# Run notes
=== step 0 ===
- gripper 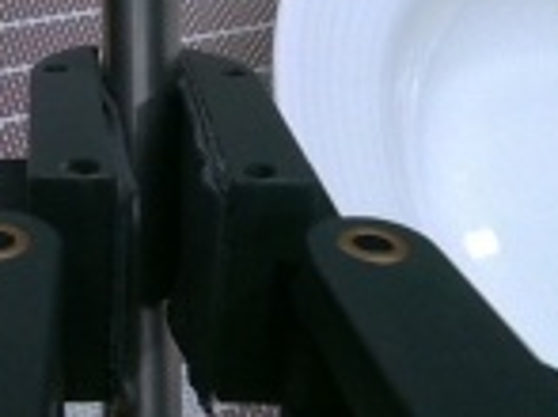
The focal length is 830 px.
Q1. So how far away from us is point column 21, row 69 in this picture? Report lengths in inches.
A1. 7.2 inches

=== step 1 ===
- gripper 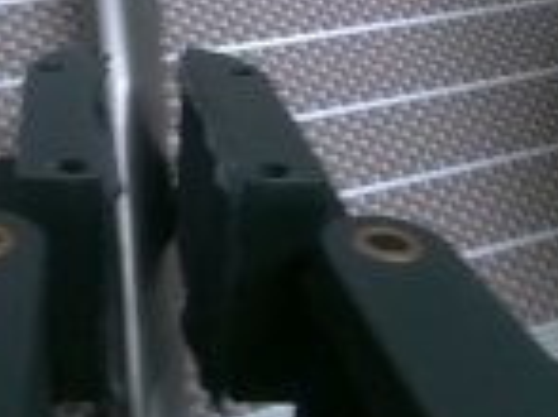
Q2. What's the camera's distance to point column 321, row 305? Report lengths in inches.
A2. 3.0 inches

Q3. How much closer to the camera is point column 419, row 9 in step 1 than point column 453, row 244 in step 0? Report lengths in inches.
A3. 2.4 inches

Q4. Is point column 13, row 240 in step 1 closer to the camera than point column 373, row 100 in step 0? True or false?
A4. True

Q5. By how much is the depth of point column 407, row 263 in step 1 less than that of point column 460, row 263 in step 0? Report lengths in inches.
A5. 5.0 inches

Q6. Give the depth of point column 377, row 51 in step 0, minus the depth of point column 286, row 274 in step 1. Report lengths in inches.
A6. 4.3 inches

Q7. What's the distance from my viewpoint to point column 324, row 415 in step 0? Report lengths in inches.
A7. 3.2 inches

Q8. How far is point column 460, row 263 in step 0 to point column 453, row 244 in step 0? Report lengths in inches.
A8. 0.2 inches

